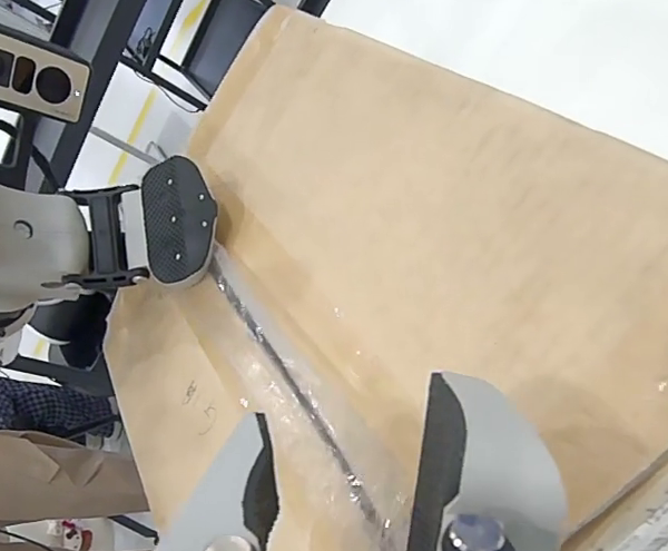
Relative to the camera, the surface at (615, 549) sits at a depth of 126 millimeters.
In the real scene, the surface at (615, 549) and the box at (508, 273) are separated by 83 millimeters, point to point.
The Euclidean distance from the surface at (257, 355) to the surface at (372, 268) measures 67 millimeters.
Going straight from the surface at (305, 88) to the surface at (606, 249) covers 186 millimeters.
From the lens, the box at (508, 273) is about 161 millimeters away.
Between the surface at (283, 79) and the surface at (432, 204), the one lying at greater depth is the surface at (283, 79).
